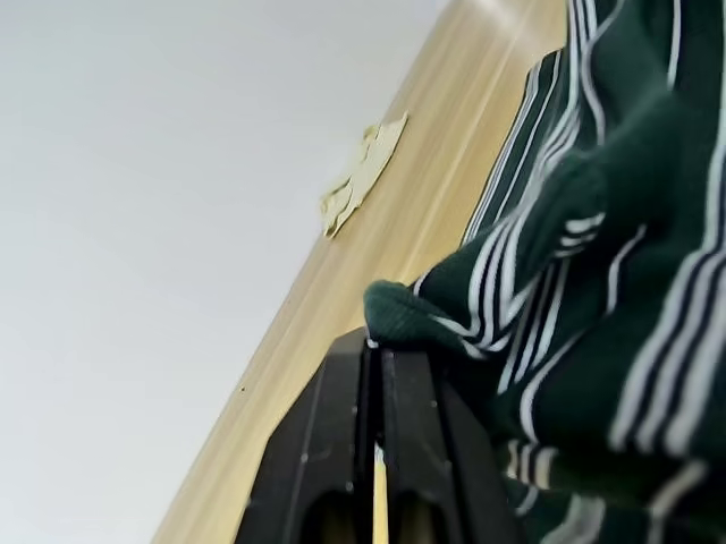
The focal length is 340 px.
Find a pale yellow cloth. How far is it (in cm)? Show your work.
Pixel: (344, 197)
Edge pixels: (323, 229), (392, 122)
Size in the image = sqrt((392 - 323)^2 + (229 - 122)^2) = 127 px
Physical size ≈ 20.5 cm
Depth = focal length * physical size / size in the image = 340 * 20.5 / 127 = 54.9 cm
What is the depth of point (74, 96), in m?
0.445
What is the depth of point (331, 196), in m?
0.598
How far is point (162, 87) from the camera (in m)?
0.490
